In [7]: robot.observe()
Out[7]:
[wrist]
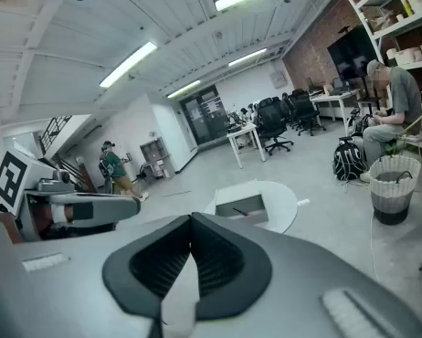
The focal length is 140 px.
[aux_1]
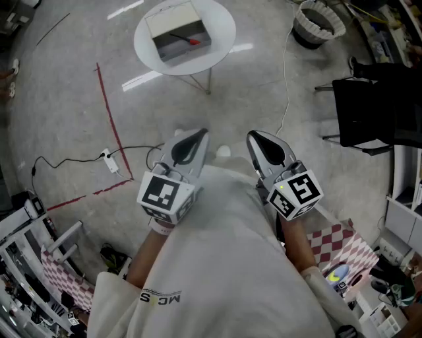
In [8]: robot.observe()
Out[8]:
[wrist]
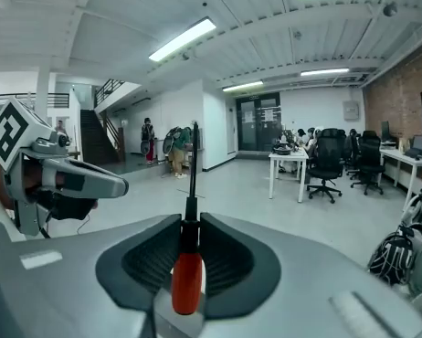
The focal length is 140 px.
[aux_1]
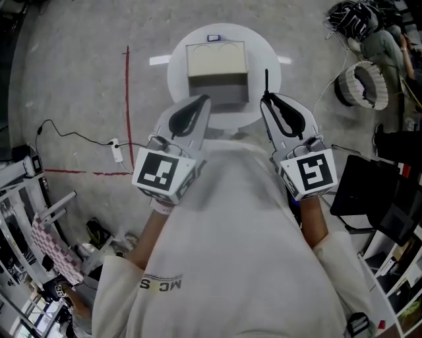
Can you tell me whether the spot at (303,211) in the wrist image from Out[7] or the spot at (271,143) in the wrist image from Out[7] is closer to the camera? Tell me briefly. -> The nearer one is the spot at (303,211) in the wrist image from Out[7].
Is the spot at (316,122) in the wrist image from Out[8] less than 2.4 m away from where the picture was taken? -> no
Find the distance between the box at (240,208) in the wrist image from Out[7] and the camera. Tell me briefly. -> Approximately 0.73 m.
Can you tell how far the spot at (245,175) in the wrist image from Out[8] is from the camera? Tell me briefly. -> 3.69 m.
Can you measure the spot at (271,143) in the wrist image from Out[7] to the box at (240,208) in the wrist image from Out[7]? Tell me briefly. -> My estimate is 3.35 m.
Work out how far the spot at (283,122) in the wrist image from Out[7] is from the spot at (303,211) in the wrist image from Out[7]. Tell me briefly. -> Just about 2.05 m.
